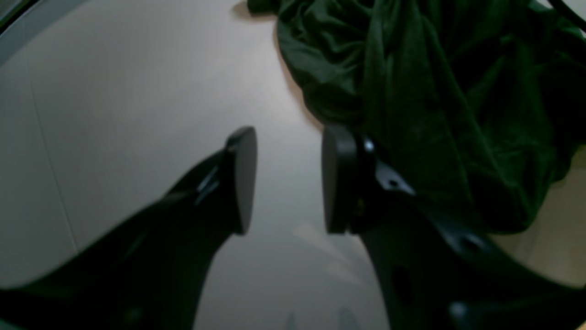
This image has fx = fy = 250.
**Which one is deeper in the image, point [207, 46] or point [218, 120]?
A. point [207, 46]
B. point [218, 120]**
A.

**Estimate the camera's range to point [180, 79].
A. 0.429 m
B. 0.160 m
C. 0.262 m**
C.

**Farther one, point [260, 94] or point [516, 168]?
A. point [516, 168]
B. point [260, 94]**
B.

**Along the viewing direction, how far away is point [22, 259]?
A. 0.202 m
B. 0.133 m**
A.

**In this picture, how far from the camera is point [539, 105]?
A. 0.195 m
B. 0.394 m**
A.

**Give an estimate of the distance between point [207, 46] and point [516, 168].
A. 0.648 m
B. 0.312 m**
B.

**Q: distance between point [180, 79] and point [218, 120]?
A. 0.073 m
B. 0.271 m
C. 0.175 m
D. 0.113 m**
A.

